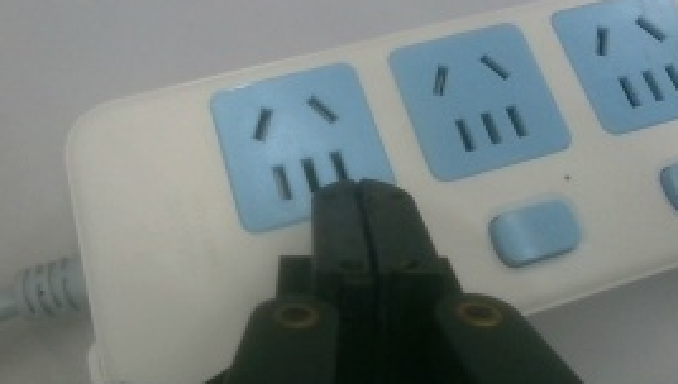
How far is the strip at pixel column 479, row 125 from where the picture was taken (centimetres)? Tell me briefly. Looks like 12.6 cm.
Find the depth of the point at column 567, row 3. Use centimetres. Tell me briefly. Close to 14.0 cm.
How much further from the lens than the point at column 335, row 216 is the point at column 130, row 29 (centimetres)? Tell me briefly. Roughly 7.2 cm.
What's the depth to the point at column 583, row 127 (centimetres)? Tell me briefly. About 12.8 cm.
What depth would a depth sensor at the camera report for the point at column 368, row 56 (centimetres)? Tell me briefly. Maybe 12.9 cm.
Let me check the distance from the point at column 583, row 127 to the strip at pixel column 479, row 125. Use centimetres. Tell me briefly. Best guess: 2.4 cm.
